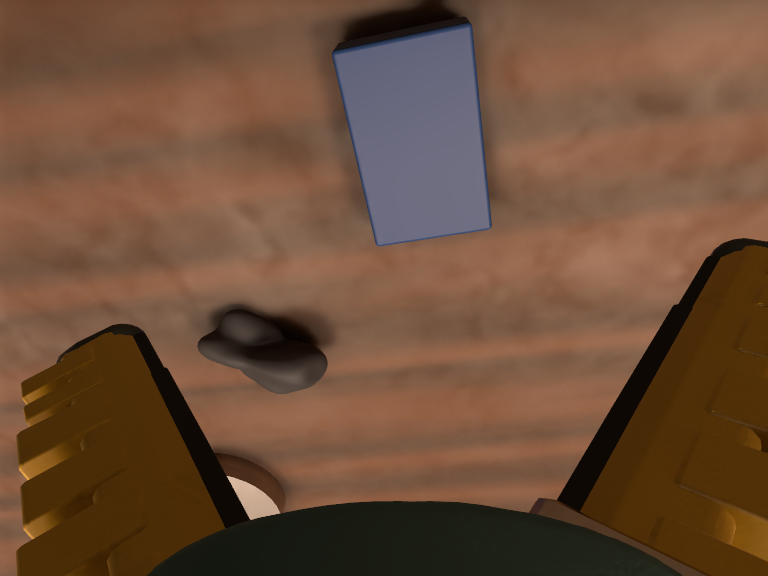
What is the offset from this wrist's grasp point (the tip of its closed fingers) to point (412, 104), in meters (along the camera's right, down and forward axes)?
(0.005, -0.088, 0.104)

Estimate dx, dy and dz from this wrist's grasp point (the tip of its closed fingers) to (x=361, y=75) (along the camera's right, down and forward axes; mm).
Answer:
(-16, -98, 99)

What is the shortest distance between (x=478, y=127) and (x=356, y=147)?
53mm

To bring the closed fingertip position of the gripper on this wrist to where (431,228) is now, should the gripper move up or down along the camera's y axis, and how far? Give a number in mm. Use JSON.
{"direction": "up", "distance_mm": 40}

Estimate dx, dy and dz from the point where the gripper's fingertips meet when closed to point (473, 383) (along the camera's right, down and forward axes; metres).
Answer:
(0.049, 0.047, 0.215)

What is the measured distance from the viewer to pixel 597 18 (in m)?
0.221

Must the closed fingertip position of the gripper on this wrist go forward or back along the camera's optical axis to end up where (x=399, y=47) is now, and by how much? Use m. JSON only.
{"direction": "forward", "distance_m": 0.093}

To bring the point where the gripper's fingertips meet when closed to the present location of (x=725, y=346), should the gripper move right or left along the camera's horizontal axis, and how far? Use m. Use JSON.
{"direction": "right", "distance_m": 0.041}

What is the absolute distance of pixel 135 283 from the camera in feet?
0.993

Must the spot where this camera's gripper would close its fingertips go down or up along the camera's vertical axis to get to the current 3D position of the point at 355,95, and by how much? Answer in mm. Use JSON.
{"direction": "up", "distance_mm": 91}

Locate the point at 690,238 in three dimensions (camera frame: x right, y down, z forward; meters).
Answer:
(0.156, -0.025, 0.273)

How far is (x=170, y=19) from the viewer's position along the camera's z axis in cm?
22.8

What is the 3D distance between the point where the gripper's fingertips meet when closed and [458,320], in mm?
193

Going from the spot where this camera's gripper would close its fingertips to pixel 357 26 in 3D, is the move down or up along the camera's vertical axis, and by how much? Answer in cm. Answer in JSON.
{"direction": "up", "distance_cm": 12.2}

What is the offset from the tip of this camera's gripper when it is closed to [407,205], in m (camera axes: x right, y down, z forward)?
(0.004, -0.050, 0.129)

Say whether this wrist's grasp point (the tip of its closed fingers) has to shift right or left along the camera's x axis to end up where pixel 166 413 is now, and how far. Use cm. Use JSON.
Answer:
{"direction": "left", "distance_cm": 4.3}

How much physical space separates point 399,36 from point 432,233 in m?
0.087

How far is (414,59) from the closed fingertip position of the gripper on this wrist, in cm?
14.0

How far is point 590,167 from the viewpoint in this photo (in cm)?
25.5

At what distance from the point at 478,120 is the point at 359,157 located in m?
0.053
